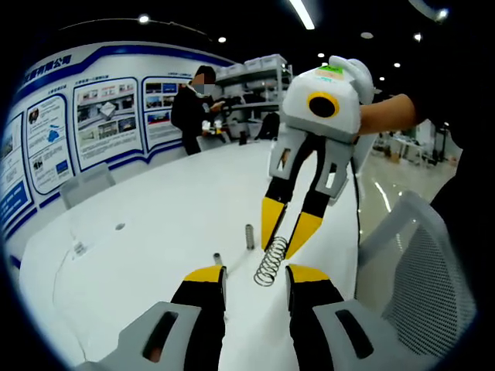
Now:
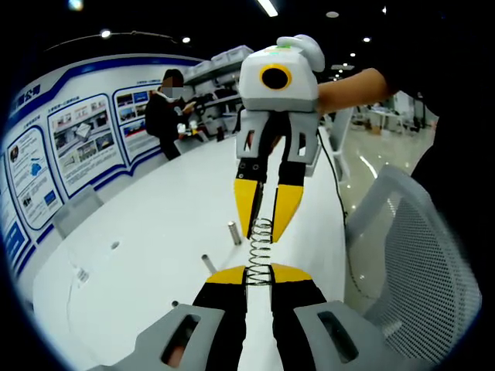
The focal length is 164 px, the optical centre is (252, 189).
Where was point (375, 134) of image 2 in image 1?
[393, 162]
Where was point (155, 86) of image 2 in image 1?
[186, 80]
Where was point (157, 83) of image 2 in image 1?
[187, 78]
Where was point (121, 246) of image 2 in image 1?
[126, 229]
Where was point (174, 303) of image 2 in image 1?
hidden
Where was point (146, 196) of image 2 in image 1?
[161, 185]
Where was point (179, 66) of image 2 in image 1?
[212, 65]
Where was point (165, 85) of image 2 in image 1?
[197, 80]
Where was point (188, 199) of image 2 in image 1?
[204, 196]
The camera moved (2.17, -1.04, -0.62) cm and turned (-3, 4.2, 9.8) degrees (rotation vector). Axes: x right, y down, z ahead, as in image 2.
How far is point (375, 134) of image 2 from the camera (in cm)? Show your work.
Match in image 1: (393, 162)
Lens distortion: too large to triangulate
Depth: about 347.2 cm
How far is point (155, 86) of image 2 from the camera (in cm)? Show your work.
Match in image 1: (186, 80)
Lens distortion: too large to triangulate
Depth: about 192.6 cm
